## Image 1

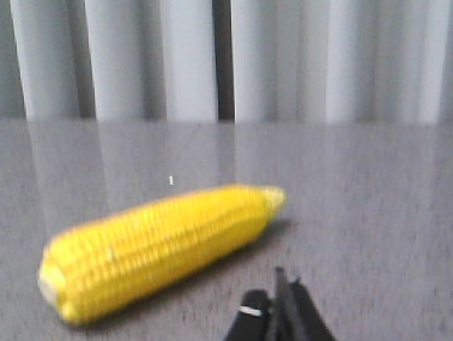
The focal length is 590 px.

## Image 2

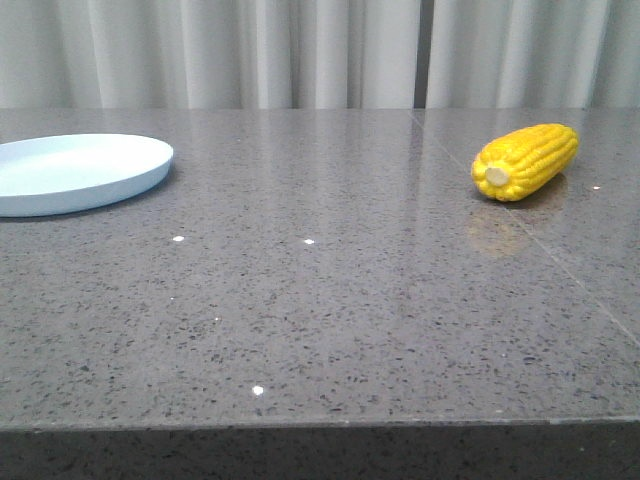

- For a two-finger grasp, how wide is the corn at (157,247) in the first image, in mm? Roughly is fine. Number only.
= 51
